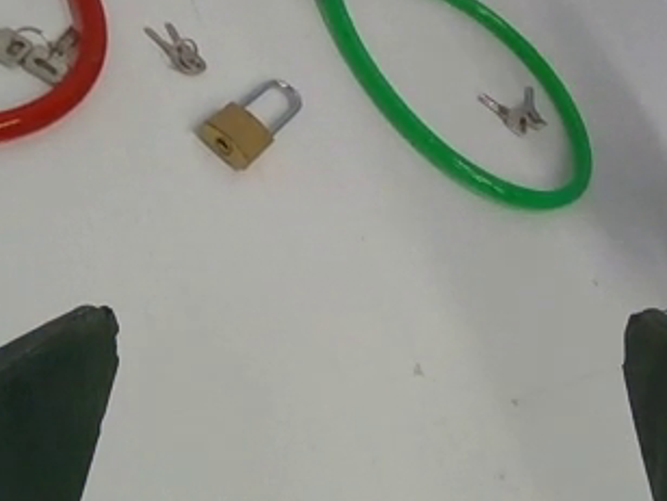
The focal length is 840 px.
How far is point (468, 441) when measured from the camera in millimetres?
411

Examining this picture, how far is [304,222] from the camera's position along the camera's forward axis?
429 millimetres

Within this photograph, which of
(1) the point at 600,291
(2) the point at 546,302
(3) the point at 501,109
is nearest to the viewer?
(2) the point at 546,302

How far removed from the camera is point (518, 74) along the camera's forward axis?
24.23 inches

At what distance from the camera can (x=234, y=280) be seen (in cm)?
38.9

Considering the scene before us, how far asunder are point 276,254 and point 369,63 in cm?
16.2

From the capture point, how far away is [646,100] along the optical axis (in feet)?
2.307

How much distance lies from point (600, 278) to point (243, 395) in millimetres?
277

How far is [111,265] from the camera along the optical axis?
361mm

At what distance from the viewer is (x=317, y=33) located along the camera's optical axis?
516 millimetres

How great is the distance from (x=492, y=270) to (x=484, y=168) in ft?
0.263

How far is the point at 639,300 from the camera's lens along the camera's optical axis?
547mm

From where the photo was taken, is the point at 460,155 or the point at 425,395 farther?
the point at 460,155

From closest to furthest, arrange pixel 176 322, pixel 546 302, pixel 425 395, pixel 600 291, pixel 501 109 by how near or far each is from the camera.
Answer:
pixel 176 322, pixel 425 395, pixel 546 302, pixel 600 291, pixel 501 109

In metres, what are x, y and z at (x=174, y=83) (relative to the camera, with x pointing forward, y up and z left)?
(0.434, 0.086, 0.081)

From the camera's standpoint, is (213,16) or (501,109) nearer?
(213,16)

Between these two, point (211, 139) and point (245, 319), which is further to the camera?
point (211, 139)

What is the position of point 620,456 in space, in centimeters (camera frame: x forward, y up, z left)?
(46.0, -11.4, -15.9)

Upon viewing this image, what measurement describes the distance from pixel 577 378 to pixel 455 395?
9.4 cm

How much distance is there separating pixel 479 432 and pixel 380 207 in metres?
0.132

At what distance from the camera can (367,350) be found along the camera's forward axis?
0.408 metres

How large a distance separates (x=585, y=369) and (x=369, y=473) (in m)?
0.172

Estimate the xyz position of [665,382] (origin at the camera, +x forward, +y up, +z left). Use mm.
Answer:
(127, -20, -51)
